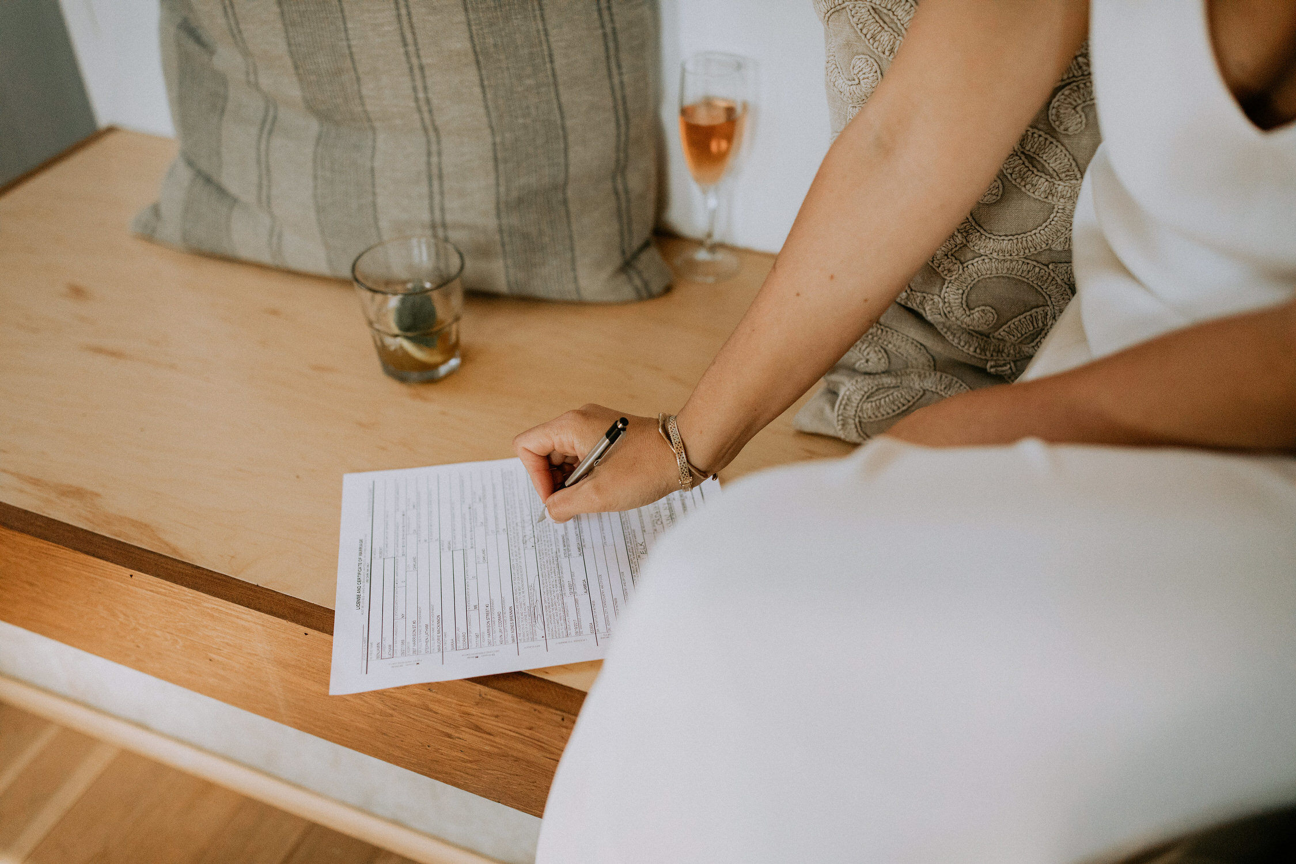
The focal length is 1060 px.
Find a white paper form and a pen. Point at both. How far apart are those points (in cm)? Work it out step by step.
White paper form: at (477, 575), depth ≈ 66.9 cm
Pen: at (592, 456), depth ≈ 65.5 cm
Offset in the image plane ≈ 10.6 cm
Depth offset = 66.9 − 65.5 = 1.4 cm
Straight-line distance = √(offset in the image plane² + depth offset²) = √(10.6² + 1.4²) = 10.7 cm
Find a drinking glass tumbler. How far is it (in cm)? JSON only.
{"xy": [412, 304], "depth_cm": 80.4}
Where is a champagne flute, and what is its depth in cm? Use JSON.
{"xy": [712, 147], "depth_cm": 86.9}
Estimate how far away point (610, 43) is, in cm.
84.2
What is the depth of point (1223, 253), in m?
0.525
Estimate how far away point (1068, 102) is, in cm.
66.4
